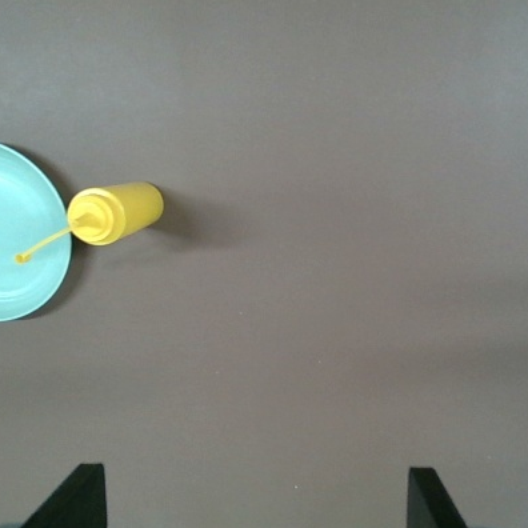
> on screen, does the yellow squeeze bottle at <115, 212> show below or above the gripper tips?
In the camera image, the yellow squeeze bottle at <115, 212> is above the gripper tips.
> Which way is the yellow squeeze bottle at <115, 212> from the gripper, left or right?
Left.
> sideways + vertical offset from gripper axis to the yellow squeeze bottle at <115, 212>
Go 5.4 inches to the left and 3.7 inches up.
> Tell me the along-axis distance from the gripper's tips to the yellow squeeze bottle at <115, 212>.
10.9 inches along the approach axis.
